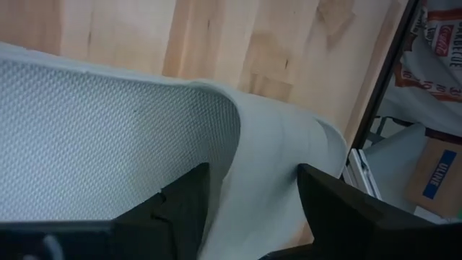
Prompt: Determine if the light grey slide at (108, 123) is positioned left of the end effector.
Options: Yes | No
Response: Yes

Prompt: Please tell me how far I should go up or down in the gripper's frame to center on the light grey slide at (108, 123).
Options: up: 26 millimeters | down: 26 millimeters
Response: up: 26 millimeters

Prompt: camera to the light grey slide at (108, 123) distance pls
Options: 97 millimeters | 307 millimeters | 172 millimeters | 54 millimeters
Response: 97 millimeters

